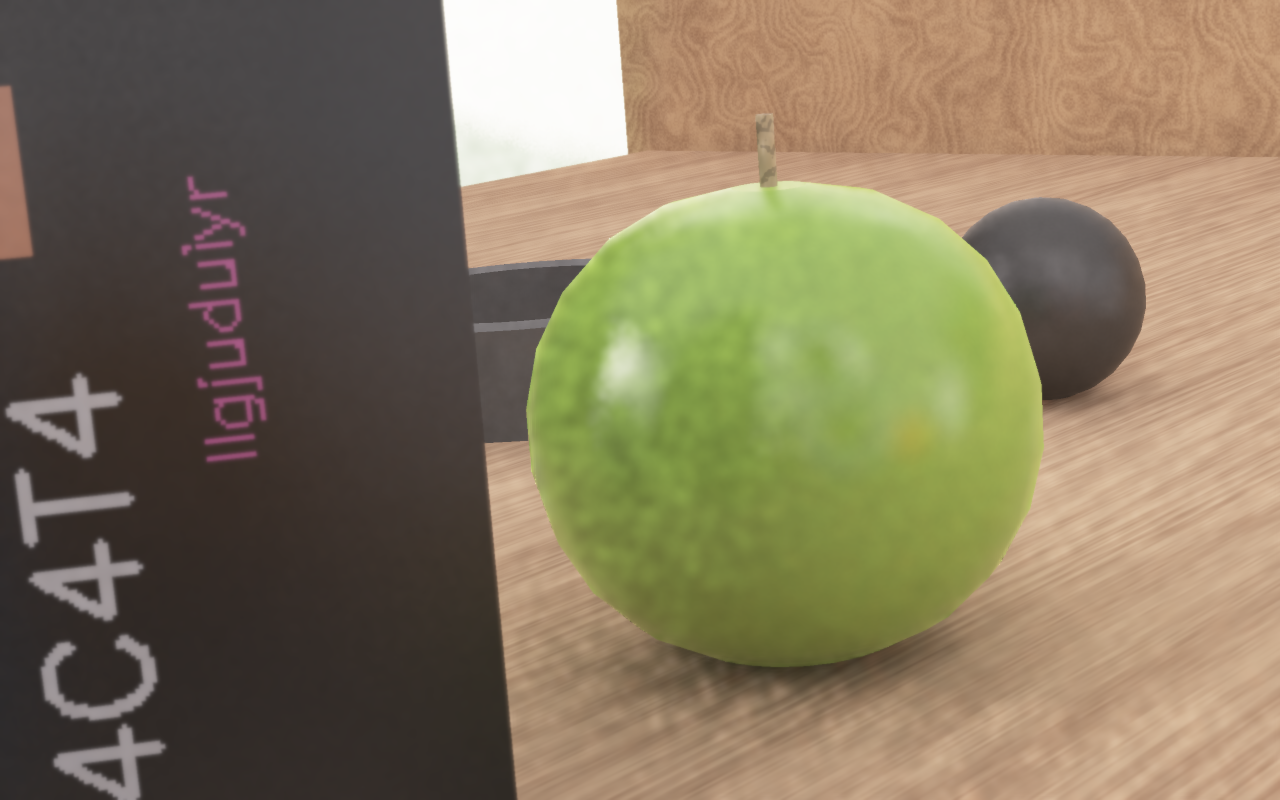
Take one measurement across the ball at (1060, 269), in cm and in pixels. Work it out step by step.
Actual size ≈ 4.0 cm
Endpoints: (1025, 199), (1112, 373)
Apparent size = √((1112 − 1025)² + (373 − 199)²) = 195 px
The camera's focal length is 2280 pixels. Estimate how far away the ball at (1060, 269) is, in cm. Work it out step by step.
Distance from the camera = focal length × actual size / apparent size = 2280 × 4.0 / 195 = 46.8 cm
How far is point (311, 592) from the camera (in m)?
0.169
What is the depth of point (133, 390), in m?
0.163
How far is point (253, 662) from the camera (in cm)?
16.9
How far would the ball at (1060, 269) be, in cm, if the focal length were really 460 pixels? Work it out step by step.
Distance from the camera = focal length × actual size / apparent size = 460 × 4.0 / 195 = 9.4 cm
